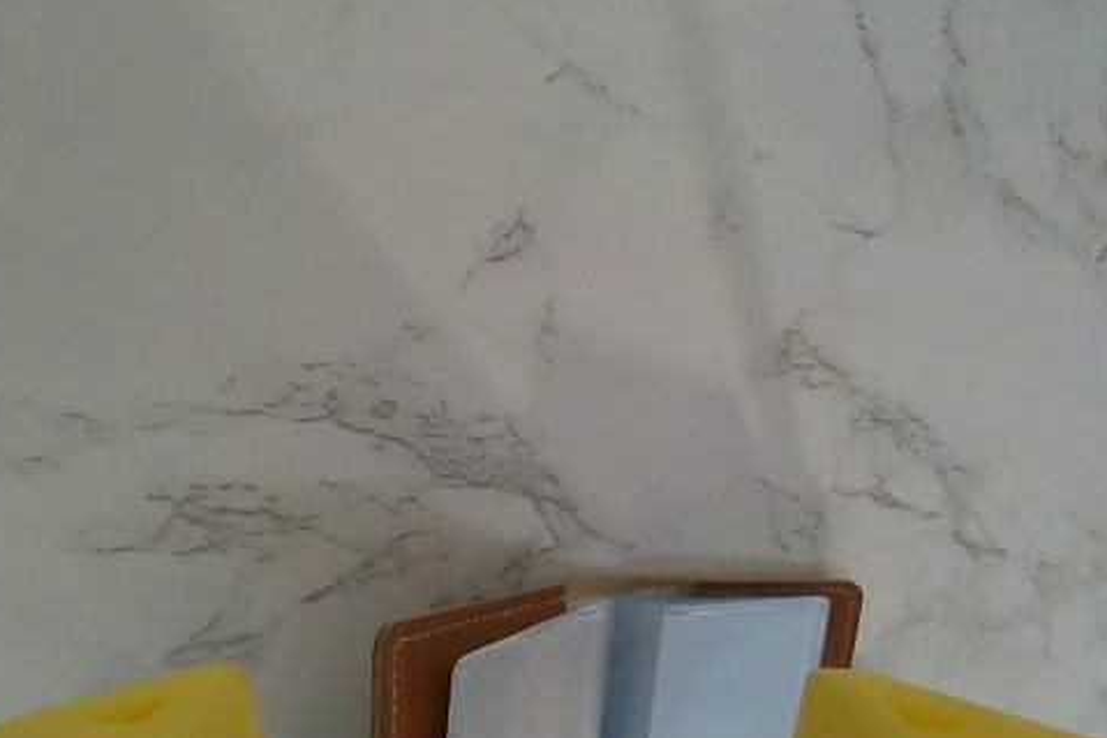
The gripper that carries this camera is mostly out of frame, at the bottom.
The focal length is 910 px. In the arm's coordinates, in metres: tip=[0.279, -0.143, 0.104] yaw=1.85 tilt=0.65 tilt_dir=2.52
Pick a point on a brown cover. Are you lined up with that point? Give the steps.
Brown cover: pixel (417, 651)
Where the gripper would land if lowered vertically: (283, 530)
Gap right in the picture ≈ 0.014 m
Gap up in the picture ≈ -0.016 m
Picture right, in the arm's axes = (cos(yaw), sin(yaw)) = (cos(1.85), sin(1.85)) = (-0.276, 0.961)
Picture up, in the arm's axes = (-sin(yaw), cos(yaw)) = (-0.961, -0.276)
Move = gap right × picture right + gap up × picture up = 0.014 × (-0.276, 0.961) + (-0.016) × (-0.961, -0.276) = (0.012, 0.018) m
Target = tip + move = (0.279, -0.143) + (0.012, 0.018) = (0.291, -0.125) m
Length of the move = √(0.012² + 0.018²) = 0.022 m
Lined up (within 0.02 m)? 0.022 ≥ 0.02, so no
